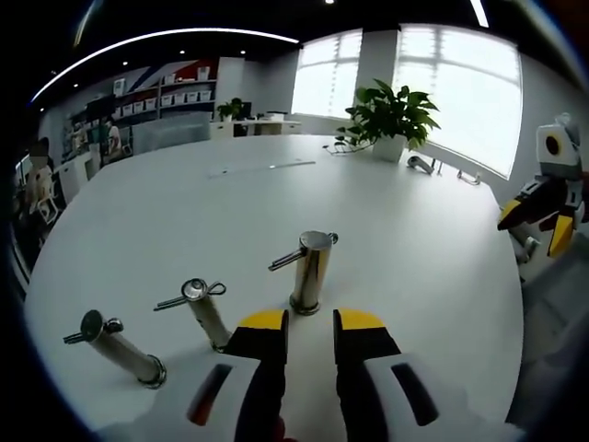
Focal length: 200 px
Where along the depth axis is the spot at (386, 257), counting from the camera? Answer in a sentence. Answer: The spot at (386, 257) sits about 20.9 cm away.
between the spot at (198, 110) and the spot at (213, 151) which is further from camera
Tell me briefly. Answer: Looks like the spot at (198, 110).
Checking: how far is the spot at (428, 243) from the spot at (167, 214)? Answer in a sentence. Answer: I get 38.1 cm.
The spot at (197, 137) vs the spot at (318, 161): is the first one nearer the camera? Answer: no
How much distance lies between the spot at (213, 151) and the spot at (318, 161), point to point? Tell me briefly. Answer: Looks like 36.8 cm.
